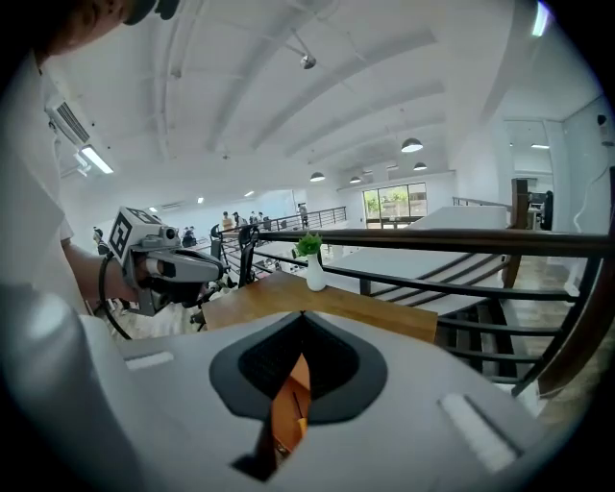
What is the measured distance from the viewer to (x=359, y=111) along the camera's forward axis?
3.102m

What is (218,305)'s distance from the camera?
746 mm

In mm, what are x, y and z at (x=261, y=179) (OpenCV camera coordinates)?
(-1612, -2370, 5323)

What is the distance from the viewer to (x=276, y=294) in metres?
0.796

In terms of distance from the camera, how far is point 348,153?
543.9 cm

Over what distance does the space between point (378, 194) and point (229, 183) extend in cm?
697.3

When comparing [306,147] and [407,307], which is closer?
[407,307]

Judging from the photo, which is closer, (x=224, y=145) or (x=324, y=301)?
(x=324, y=301)

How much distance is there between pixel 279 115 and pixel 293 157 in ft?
8.059

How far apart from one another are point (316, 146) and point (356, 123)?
1.752 m

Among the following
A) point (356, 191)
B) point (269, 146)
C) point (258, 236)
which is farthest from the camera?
point (356, 191)

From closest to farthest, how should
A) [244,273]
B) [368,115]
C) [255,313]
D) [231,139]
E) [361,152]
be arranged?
[255,313] → [244,273] → [368,115] → [231,139] → [361,152]

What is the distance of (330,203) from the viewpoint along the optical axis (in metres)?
6.958

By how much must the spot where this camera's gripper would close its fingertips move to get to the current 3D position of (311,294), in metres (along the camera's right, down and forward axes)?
(0.053, 0.235, 0.628)

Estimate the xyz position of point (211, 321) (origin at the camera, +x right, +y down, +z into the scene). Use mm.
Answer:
(-459, 412, 603)

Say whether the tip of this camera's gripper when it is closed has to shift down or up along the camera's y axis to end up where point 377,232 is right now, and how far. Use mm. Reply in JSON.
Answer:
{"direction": "up", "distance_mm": 88}

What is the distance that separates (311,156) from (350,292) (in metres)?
6.290

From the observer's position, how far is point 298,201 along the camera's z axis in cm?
655.0

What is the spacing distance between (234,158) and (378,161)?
6.106m

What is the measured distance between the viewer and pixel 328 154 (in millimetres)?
5382

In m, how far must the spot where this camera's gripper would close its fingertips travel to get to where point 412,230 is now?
0.615

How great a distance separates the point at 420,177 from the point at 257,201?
7784mm

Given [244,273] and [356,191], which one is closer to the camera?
[244,273]

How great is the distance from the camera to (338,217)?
23.521ft

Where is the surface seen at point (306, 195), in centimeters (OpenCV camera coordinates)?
(13.6, -205.7, 656.7)

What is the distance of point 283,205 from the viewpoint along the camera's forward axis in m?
6.426

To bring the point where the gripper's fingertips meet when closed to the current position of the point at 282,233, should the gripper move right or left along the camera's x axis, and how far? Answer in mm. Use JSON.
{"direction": "left", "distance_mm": 161}
